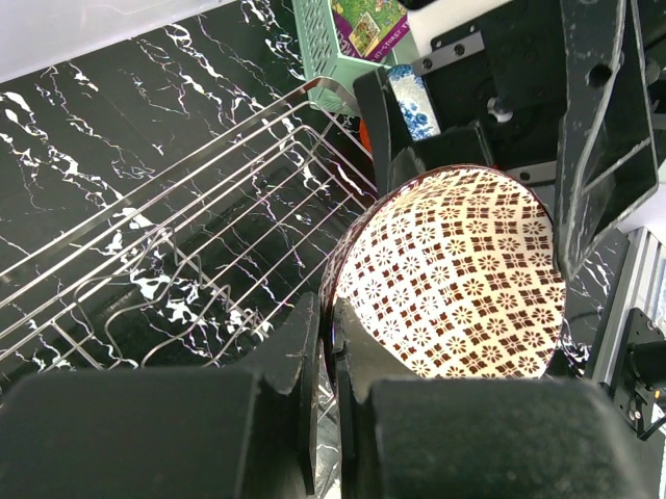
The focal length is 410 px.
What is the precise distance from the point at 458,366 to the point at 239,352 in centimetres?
24.3

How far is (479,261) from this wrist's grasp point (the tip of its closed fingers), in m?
0.082

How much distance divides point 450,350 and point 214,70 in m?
0.451

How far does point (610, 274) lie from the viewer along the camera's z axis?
66.9 centimetres

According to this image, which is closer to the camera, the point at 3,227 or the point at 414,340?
the point at 414,340

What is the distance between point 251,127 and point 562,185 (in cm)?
39.3

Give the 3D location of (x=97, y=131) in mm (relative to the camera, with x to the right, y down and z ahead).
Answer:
(-237, -122, 401)

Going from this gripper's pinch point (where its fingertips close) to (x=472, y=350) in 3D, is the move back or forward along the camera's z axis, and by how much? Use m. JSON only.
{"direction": "forward", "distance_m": 0.038}

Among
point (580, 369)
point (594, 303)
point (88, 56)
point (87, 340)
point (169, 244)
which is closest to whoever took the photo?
point (87, 340)

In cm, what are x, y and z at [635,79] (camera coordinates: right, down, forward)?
(12.6, -7.3, 16.8)

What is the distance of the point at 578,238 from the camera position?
0.527ft

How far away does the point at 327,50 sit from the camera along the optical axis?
19.45 inches

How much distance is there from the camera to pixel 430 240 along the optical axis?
186 millimetres

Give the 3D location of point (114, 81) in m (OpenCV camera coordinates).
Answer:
(-0.235, -0.184, 0.430)

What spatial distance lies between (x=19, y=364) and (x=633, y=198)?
0.411 metres

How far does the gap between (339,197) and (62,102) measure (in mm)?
304

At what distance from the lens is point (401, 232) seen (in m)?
0.179

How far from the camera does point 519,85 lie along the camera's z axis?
0.660 ft

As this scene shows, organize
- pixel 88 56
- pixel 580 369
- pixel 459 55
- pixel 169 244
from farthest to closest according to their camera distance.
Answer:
pixel 580 369 → pixel 88 56 → pixel 169 244 → pixel 459 55

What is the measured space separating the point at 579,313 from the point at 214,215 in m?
0.535

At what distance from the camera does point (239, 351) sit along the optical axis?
37.7 cm

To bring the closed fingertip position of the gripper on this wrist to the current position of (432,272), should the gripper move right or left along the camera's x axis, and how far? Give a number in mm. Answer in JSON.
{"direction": "right", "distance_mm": 48}

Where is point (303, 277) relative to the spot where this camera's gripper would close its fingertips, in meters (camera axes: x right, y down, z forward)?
(-0.031, 0.006, 0.285)

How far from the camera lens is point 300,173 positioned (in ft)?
1.591

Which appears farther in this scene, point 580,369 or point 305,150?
point 580,369

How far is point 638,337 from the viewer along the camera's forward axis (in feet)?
2.024

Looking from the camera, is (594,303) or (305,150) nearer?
(305,150)
